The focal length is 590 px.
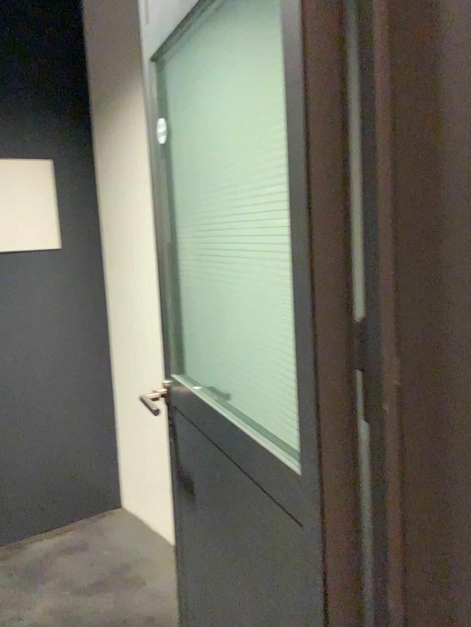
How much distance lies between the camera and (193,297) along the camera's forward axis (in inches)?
51.6

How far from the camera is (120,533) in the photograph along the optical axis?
2869 mm

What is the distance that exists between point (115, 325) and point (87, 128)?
3.26ft

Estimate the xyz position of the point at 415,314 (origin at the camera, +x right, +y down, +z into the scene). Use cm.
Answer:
(22, 0, 72)

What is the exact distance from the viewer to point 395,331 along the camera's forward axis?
0.74 m

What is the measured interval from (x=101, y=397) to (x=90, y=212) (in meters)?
0.95

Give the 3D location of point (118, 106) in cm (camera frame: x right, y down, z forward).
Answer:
(-50, -88, 250)

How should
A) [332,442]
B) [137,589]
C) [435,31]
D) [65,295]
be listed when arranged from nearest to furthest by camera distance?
[435,31] < [332,442] < [137,589] < [65,295]

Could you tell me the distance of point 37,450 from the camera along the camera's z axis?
2918 millimetres

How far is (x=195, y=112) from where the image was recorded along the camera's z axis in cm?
119

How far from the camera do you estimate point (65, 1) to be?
2.77m

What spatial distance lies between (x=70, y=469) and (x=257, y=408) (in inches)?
88.5

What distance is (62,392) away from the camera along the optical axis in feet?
9.75

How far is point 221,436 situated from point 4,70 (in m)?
2.25

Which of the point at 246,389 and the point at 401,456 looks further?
the point at 246,389

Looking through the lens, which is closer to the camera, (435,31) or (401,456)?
(435,31)

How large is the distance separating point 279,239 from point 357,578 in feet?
1.66

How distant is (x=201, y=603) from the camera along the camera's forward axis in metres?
1.44

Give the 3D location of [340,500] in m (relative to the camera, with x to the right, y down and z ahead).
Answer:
(0.15, 0.27, 0.88)

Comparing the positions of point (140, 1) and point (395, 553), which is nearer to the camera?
point (395, 553)

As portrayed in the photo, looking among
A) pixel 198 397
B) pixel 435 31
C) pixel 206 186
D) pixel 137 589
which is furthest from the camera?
pixel 137 589

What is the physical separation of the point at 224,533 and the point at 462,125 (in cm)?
93

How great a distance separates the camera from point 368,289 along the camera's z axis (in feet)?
2.52
